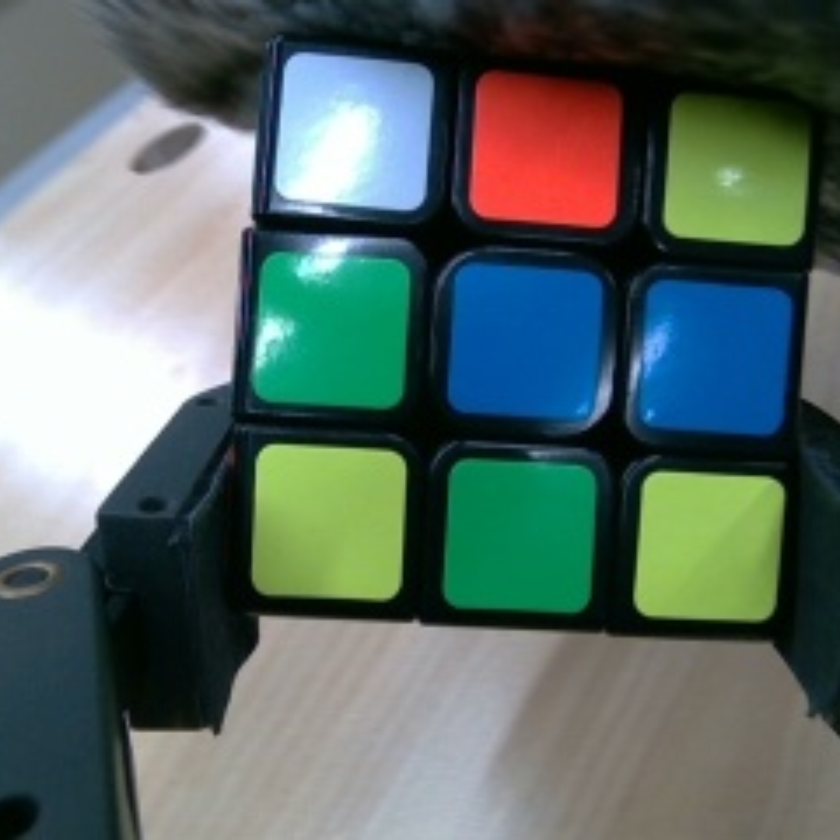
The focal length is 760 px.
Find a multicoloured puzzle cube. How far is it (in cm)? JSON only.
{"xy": [530, 246], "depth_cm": 8.3}
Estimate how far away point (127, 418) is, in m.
0.285
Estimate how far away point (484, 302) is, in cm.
8.2
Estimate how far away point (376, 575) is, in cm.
8.5
